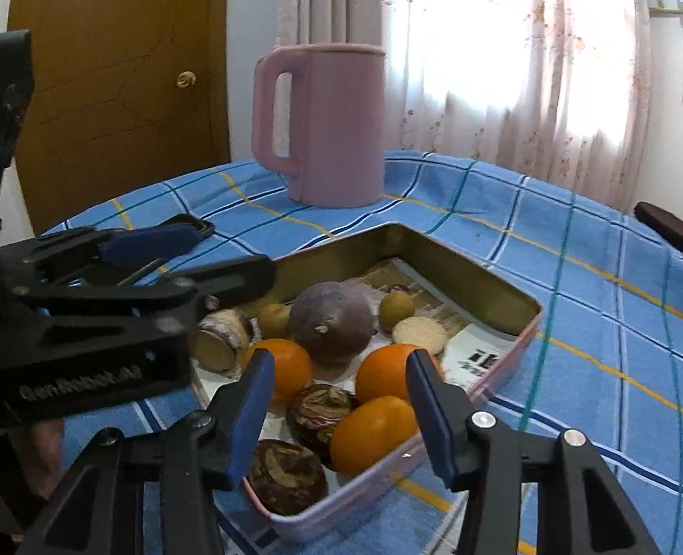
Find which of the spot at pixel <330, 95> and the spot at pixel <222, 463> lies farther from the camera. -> spot at pixel <330, 95>
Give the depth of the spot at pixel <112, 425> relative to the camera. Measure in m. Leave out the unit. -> 0.141
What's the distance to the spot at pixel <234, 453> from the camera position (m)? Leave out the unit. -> 0.069
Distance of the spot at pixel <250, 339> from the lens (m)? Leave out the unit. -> 0.194
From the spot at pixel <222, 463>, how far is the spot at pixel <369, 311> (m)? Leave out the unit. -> 0.133
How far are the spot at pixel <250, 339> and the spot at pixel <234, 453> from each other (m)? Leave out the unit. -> 0.128
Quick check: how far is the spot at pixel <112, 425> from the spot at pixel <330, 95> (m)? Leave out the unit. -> 0.383
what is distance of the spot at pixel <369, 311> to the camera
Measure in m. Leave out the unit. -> 0.186
